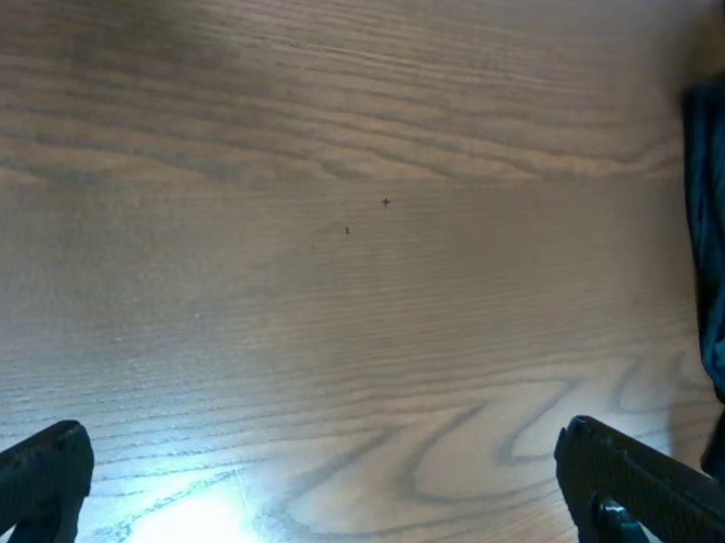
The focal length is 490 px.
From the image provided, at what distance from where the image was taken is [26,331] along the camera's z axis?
0.812ft

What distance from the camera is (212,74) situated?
30.0 cm

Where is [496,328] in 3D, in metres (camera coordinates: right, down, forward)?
(0.107, 0.046, 0.407)

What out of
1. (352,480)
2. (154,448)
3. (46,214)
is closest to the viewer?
(46,214)

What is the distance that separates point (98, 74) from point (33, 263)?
11.3 centimetres

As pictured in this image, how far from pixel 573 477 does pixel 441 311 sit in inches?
11.33

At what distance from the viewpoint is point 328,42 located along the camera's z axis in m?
0.34

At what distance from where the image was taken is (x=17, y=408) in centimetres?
24.4

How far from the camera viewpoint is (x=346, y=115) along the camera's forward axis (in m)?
0.35

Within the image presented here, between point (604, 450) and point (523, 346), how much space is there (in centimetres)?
35.0

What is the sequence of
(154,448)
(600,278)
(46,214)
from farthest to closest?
1. (600,278)
2. (154,448)
3. (46,214)

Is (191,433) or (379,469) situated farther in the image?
(379,469)

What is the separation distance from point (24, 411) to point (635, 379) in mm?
505

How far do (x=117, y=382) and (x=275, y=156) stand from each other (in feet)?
0.56

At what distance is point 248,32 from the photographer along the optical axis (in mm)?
313

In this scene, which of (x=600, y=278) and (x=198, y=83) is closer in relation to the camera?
(x=198, y=83)

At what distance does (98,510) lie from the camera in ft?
0.86

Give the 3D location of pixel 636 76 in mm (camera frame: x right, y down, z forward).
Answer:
(273, -195, 507)

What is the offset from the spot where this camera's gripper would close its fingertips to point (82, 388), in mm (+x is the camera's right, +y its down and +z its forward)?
(-147, 31, 165)

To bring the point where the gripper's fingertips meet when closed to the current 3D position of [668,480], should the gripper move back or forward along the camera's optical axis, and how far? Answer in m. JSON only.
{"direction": "back", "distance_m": 0.024}

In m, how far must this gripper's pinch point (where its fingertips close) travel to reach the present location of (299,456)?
0.24

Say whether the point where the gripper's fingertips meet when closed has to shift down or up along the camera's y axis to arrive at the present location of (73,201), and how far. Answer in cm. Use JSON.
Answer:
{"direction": "up", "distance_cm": 7.3}

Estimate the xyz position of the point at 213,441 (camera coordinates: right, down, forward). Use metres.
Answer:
(-0.091, 0.104, 0.294)

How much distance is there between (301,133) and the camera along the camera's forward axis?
0.33 m

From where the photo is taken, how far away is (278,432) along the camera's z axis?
314 millimetres

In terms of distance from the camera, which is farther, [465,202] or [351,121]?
[465,202]
